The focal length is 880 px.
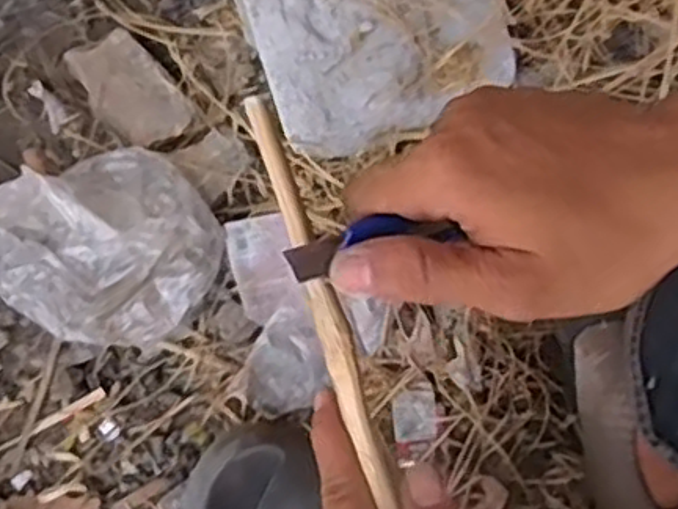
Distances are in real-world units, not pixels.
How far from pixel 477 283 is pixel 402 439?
17.49 inches

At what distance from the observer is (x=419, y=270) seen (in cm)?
30.2

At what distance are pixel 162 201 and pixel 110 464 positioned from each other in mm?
216

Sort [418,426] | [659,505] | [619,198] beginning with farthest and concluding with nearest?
[418,426] > [659,505] > [619,198]

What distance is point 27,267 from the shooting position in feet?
2.265

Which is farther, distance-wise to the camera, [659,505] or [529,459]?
[529,459]

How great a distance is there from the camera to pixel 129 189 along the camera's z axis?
0.709 metres

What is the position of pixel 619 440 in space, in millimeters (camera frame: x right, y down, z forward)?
(205, 136, 639)

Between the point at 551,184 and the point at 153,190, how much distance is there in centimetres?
48.0

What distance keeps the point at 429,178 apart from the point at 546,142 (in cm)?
4.2

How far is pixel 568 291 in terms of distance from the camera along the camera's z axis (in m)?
0.293

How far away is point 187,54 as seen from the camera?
2.493ft

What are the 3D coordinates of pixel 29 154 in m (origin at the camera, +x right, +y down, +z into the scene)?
(-0.262, -0.085, 0.751)

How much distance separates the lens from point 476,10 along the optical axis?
0.692m

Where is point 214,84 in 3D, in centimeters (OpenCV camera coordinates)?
(-10.7, -14.6, 75.5)

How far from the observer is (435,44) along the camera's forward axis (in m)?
0.692

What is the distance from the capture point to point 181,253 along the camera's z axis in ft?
2.321

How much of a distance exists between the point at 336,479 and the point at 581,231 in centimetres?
13.4

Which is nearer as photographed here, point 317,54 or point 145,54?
point 317,54

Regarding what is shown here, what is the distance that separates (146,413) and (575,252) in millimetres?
518

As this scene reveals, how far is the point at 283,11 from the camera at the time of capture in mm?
686

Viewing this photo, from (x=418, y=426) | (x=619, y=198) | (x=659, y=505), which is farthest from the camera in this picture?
(x=418, y=426)
